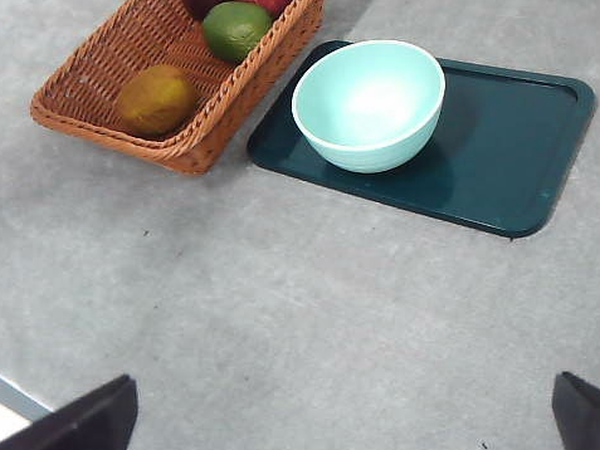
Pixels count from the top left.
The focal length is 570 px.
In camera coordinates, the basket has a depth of 21.9in.
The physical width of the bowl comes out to 4.6in.
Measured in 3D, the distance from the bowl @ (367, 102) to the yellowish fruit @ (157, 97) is 7.3in.
